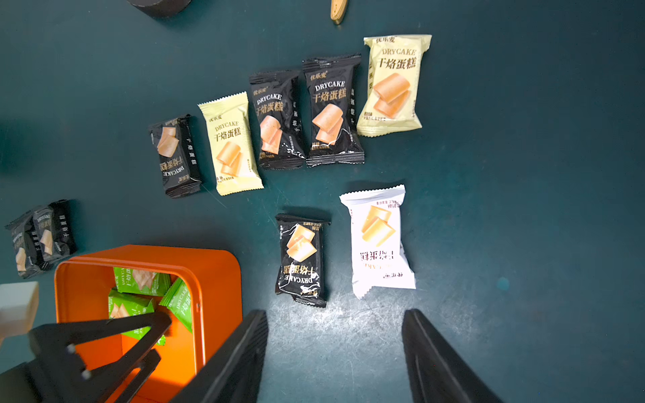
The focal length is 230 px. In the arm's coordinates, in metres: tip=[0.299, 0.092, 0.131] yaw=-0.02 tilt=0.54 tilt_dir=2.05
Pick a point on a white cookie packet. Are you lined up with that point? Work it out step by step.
White cookie packet: pixel (379, 262)
Where the gripper would land: (358, 261)
Error right in the image ≈ 0.018 m
Error up in the image ≈ 0.000 m
Image right, in the arm's axes = (cos(yaw), sin(yaw)) = (cos(-0.02), sin(-0.02)) = (1.000, -0.020)
Image up, in the arm's axes = (-sin(yaw), cos(yaw)) = (0.020, 1.000)
Move = error right · image right + error up · image up = 0.018 · (1.000, -0.020) + 0.000 · (0.020, 1.000) = (0.018, 0.000) m
Goal = tip + move = (0.299, 0.092) + (0.018, 0.000) = (0.317, 0.092) m
Distance to move = √(0.018² + 0.000²) = 0.018 m
Lined up (within 0.02 m)? 0.018 < 0.02, so yes
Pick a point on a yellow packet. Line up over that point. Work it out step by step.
Yellow packet: pixel (388, 115)
Where the gripper would land: (358, 261)
Error right in the image ≈ 0.025 m
Error up in the image ≈ 0.118 m
Image right, in the arm's axes = (cos(yaw), sin(yaw)) = (cos(-0.02), sin(-0.02)) = (1.000, -0.020)
Image up, in the arm's axes = (-sin(yaw), cos(yaw)) = (0.020, 1.000)
Move = error right · image right + error up · image up = 0.025 · (1.000, -0.020) + 0.118 · (0.020, 1.000) = (0.027, 0.117) m
Goal = tip + move = (0.299, 0.092) + (0.027, 0.117) = (0.326, 0.209) m
Distance to move = √(0.027² + 0.117²) = 0.120 m
Lined up already (within 0.02 m)? 0.120 ≥ 0.02, so no
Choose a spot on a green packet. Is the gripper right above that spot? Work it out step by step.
Green packet: pixel (126, 305)
Where the gripper would land: (358, 261)
Error right in the image ≈ -0.278 m
Error up in the image ≈ -0.070 m
Image right, in the arm's axes = (cos(yaw), sin(yaw)) = (cos(-0.02), sin(-0.02)) = (1.000, -0.020)
Image up, in the arm's axes = (-sin(yaw), cos(yaw)) = (0.020, 1.000)
Move = error right · image right + error up · image up = -0.278 · (1.000, -0.020) + (-0.070) · (0.020, 1.000) = (-0.279, -0.064) m
Goal = tip + move = (0.299, 0.092) + (-0.279, -0.064) = (0.020, 0.028) m
Distance to move = √((-0.279)² + (-0.064)²) = 0.286 m
Lined up (within 0.02 m)? 0.286 ≥ 0.02, so no
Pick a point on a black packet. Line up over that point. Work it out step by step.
Black packet: pixel (328, 72)
Where the gripper would land: (358, 261)
Error right in the image ≈ -0.028 m
Error up in the image ≈ 0.157 m
Image right, in the arm's axes = (cos(yaw), sin(yaw)) = (cos(-0.02), sin(-0.02)) = (1.000, -0.020)
Image up, in the arm's axes = (-sin(yaw), cos(yaw)) = (0.020, 1.000)
Move = error right · image right + error up · image up = -0.028 · (1.000, -0.020) + 0.157 · (0.020, 1.000) = (-0.025, 0.158) m
Goal = tip + move = (0.299, 0.092) + (-0.025, 0.158) = (0.274, 0.250) m
Distance to move = √((-0.025)² + 0.158²) = 0.160 m
Lined up already (within 0.02 m)? 0.160 ≥ 0.02, so no
